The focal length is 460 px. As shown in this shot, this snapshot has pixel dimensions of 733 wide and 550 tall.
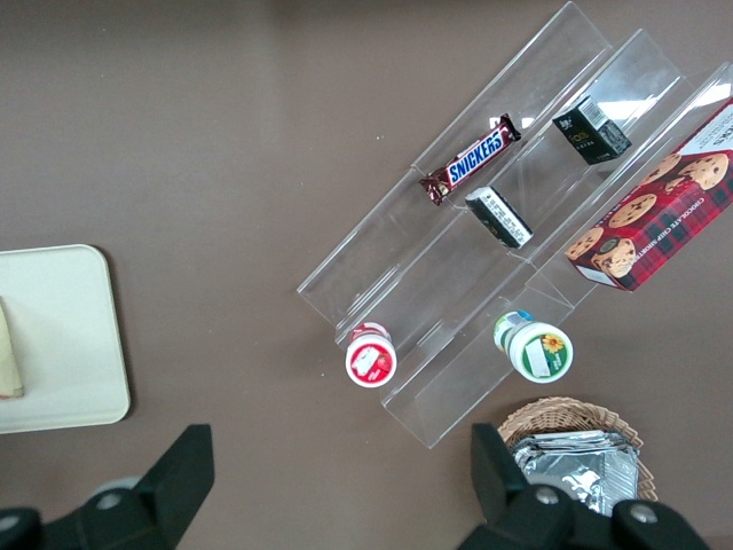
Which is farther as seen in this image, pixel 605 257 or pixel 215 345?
pixel 215 345

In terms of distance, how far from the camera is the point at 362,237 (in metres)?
0.613

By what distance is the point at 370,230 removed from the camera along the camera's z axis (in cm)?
61.1

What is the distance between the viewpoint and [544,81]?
0.587 m

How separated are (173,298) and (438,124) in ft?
1.402

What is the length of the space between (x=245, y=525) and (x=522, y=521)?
68.6 cm

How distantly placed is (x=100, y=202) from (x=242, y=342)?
262 millimetres

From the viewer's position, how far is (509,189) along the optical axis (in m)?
0.604

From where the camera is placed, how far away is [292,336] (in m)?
0.630

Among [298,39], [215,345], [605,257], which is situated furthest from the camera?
[215,345]

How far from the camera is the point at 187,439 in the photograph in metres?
0.126

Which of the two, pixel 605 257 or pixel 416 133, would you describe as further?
pixel 416 133

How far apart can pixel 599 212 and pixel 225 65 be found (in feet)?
1.653

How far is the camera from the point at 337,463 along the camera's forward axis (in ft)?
2.138

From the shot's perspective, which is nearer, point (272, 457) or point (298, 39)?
point (298, 39)

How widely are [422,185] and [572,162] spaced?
0.212 meters

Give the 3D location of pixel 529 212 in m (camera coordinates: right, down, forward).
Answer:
(0.207, -0.078, 0.603)

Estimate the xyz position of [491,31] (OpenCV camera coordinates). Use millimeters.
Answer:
(152, -308, 586)

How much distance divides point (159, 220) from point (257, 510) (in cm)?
43.3

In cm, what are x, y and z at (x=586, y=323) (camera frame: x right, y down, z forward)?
(29.6, 7.2, 63.3)

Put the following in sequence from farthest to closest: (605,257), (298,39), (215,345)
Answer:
(215,345) → (298,39) → (605,257)

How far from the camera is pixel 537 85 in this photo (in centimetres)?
58.8

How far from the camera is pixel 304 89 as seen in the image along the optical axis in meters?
0.592
